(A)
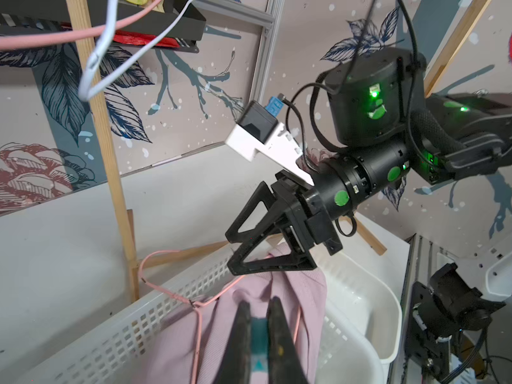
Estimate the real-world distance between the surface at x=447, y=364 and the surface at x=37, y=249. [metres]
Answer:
approx. 0.774 m
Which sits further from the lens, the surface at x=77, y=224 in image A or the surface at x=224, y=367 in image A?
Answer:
the surface at x=77, y=224 in image A
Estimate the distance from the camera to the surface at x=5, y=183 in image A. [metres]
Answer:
approx. 0.436 m
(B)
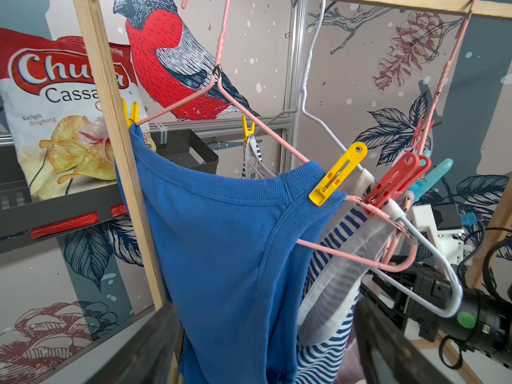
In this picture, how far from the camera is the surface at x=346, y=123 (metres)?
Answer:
approx. 0.637 m
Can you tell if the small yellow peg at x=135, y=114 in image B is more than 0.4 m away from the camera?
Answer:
no
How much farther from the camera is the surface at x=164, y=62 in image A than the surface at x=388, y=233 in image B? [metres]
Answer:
0.414 m
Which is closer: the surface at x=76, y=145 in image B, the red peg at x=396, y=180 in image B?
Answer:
the red peg at x=396, y=180 in image B
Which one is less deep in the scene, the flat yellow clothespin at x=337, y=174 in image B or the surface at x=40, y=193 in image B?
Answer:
the flat yellow clothespin at x=337, y=174 in image B
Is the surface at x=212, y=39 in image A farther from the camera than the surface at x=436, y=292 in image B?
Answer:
yes
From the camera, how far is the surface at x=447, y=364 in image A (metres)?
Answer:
approx. 0.403 m
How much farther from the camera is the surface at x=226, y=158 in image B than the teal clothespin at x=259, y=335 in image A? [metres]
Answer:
0.594 m
